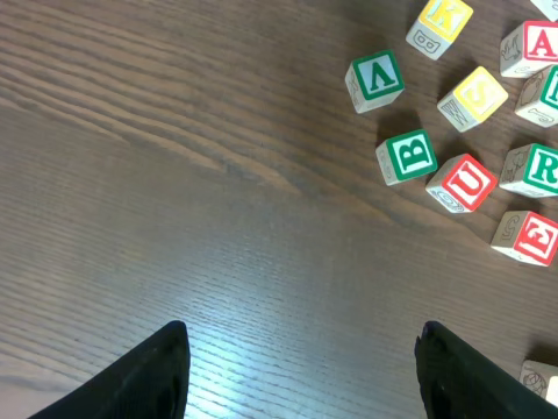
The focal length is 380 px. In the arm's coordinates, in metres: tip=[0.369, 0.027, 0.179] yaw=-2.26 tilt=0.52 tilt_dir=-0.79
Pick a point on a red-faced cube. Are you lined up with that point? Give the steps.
Red-faced cube: at (462, 185)
Where the gripper would land: (283, 271)
Offset right in the image ≈ 0.120 m
Offset up in the image ≈ 0.062 m
Image right, in the arm's axes = (cos(yaw), sin(yaw)) = (cos(-2.26), sin(-2.26)) = (-0.636, -0.772)
Image up, in the arm's axes = (-sin(yaw), cos(yaw)) = (0.772, -0.636)
Move = offset right × image right + offset up × image up = 0.120 × (-0.636, -0.772) + 0.062 × (0.772, -0.636) = (-0.028, -0.132) m
Goal = tip + move = (0.369, 0.027) + (-0.028, -0.132) = (0.341, -0.105) m
Distance to move = √((-0.028)² + (-0.132)²) = 0.135 m
Lined up (within 0.02 m)? 0.135 ≥ 0.02, so no
